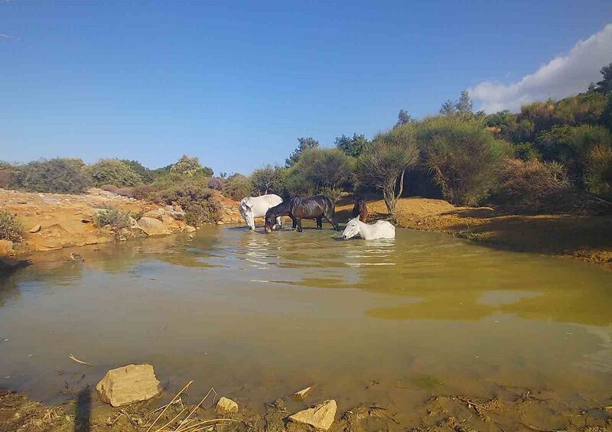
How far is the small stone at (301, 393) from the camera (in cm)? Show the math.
Edges: (293, 396), (312, 387)
True span: about 17.9 cm
Span in the image = sqrt((312 - 293)^2 + (396 - 387)^2) = 21 px
Focal length: about 360 px
Depth = focal length * true span / span in the image = 360 * 17.9 / 21 = 306.9 cm
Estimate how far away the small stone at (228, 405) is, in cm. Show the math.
Edges: (215, 405), (238, 405)
True span: about 18.8 cm
Span in the image = 238 - 215 = 23 px
Depth = focal length * true span / span in the image = 360 * 18.8 / 23 = 294.3 cm
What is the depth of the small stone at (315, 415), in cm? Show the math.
Edges: (289, 420), (336, 401)
True span: about 37.9 cm
Span in the image = sqrt((336 - 289)^2 + (420 - 401)^2) = 51 px
Depth = focal length * true span / span in the image = 360 * 37.9 / 51 = 267.5 cm
